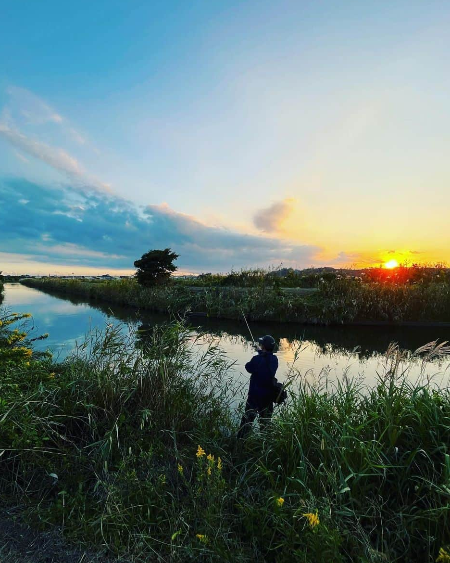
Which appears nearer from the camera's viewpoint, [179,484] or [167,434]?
[179,484]

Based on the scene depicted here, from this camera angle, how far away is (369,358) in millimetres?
11908

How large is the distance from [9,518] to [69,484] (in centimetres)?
55

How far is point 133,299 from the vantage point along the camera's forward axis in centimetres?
3122

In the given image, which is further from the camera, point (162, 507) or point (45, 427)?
point (45, 427)

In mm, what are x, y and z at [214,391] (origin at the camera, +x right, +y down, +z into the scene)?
(-172, 1806, 5271)

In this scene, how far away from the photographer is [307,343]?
14805 mm

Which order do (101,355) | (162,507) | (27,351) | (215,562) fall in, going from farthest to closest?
(27,351) > (101,355) > (162,507) > (215,562)

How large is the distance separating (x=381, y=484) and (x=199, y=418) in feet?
7.87

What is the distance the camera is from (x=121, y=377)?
454cm

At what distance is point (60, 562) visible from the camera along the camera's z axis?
92.1 inches

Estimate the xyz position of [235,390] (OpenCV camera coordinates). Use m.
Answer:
(0.20, 2.08, 6.19)

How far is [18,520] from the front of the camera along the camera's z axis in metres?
2.75

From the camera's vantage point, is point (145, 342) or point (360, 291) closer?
point (145, 342)

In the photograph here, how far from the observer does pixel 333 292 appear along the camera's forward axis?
2210 cm

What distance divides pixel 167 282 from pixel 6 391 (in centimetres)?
2898

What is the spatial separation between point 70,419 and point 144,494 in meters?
1.55

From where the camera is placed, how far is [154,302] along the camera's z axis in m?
27.7

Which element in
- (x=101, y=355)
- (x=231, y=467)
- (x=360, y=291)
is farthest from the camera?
(x=360, y=291)

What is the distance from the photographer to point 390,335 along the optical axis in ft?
56.0

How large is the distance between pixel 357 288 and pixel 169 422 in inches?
795

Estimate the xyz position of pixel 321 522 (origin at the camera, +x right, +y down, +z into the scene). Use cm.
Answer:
(64, 162, 217)

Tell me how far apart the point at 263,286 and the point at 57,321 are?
50.2 feet
